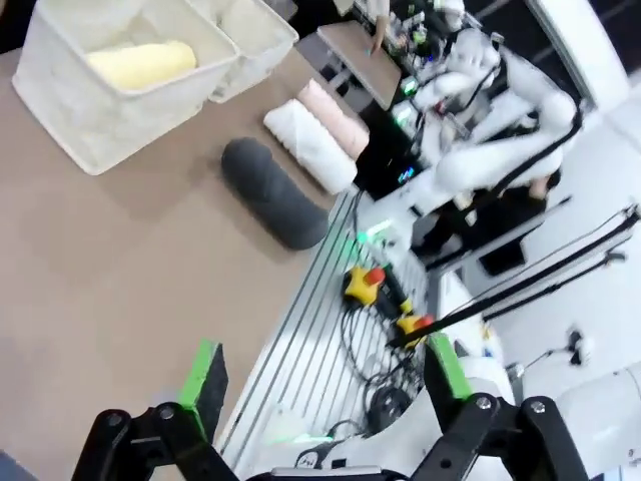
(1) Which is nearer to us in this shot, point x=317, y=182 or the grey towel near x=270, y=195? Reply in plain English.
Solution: Going with the grey towel near x=270, y=195.
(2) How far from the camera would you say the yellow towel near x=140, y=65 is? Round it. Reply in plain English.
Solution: Its depth is about 17 inches.
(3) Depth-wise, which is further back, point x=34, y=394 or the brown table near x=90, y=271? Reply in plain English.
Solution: I think the brown table near x=90, y=271.
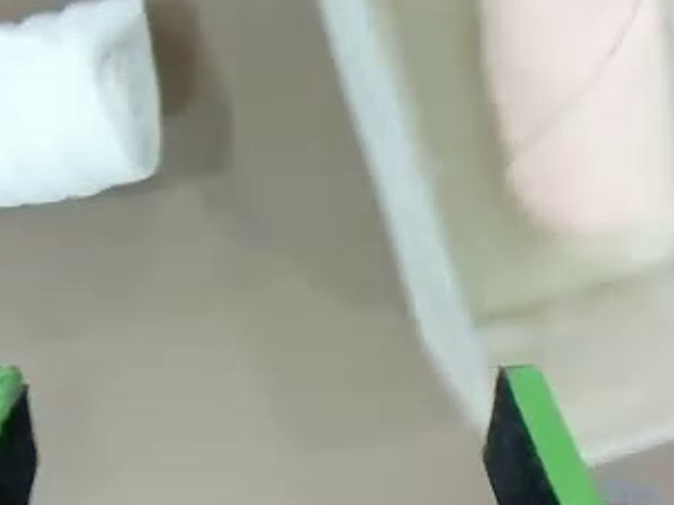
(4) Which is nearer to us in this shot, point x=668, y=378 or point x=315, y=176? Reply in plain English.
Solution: Going with point x=668, y=378.
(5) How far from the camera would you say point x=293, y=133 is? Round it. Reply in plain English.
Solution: Its depth is about 15 inches.
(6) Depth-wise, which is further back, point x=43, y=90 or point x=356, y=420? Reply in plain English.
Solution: I think point x=356, y=420.
